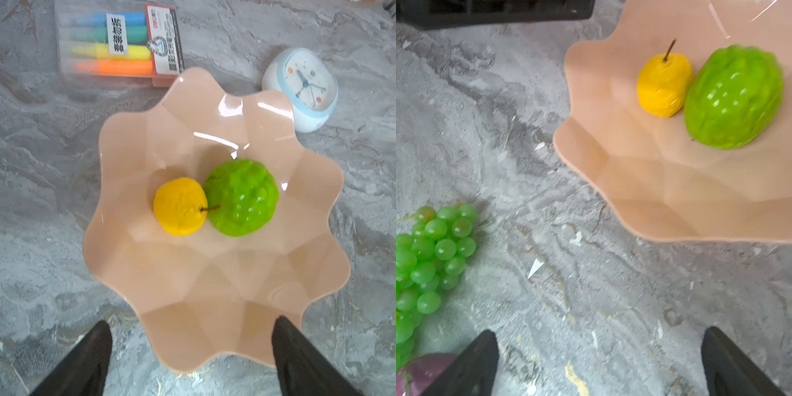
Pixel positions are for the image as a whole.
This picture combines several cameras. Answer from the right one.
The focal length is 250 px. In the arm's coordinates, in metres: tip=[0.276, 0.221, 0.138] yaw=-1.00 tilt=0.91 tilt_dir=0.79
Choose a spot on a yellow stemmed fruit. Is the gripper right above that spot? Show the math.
Yellow stemmed fruit: at (663, 85)
Spot straight below the gripper: (634, 327)
Offset right in the picture ≈ 0.043 m
Offset up in the picture ≈ 0.182 m
Picture right, in the arm's axes = (cos(yaw), sin(yaw)) = (cos(-1.00), sin(-1.00)) = (0.540, -0.841)
Picture up, in the arm's axes = (-sin(yaw), cos(yaw)) = (0.841, 0.540)
Move = offset right × picture right + offset up × picture up = 0.043 × (0.540, -0.841) + 0.182 × (0.841, 0.540) = (0.176, 0.062) m
Target = tip + move = (0.276, 0.221) + (0.176, 0.062) = (0.452, 0.283) m
Distance to move = √(0.176² + 0.062²) = 0.187 m
Lined up (within 0.02 m)? 0.187 ≥ 0.02, so no
